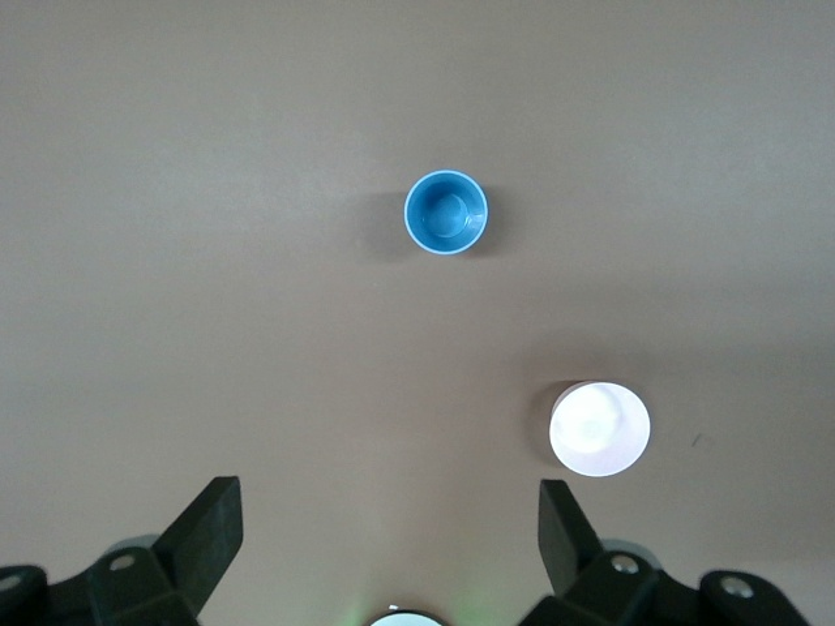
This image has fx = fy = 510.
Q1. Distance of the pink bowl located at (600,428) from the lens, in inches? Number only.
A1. 25

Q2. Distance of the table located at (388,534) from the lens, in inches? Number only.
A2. 27

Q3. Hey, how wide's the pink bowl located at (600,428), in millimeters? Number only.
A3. 121

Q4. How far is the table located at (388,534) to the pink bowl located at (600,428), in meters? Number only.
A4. 0.31

